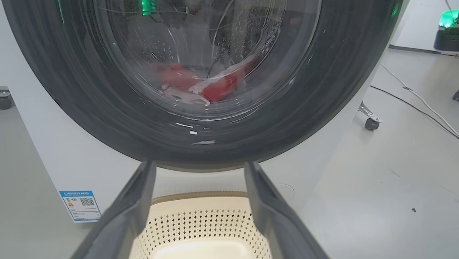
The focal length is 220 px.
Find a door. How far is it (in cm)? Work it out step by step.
Position in the image: (49, 85)
Edges: (30, 67), (374, 67)
Apparent size = 374 - 30 = 344 px
True size ≈ 41.5 cm
Distance = focal length × true size / apparent size = 220 × 41.5 / 344 = 26.5 cm
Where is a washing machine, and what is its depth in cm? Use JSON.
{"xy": [63, 153], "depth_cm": 35.7}
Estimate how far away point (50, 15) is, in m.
0.230
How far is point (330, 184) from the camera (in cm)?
65.1
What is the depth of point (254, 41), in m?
0.348
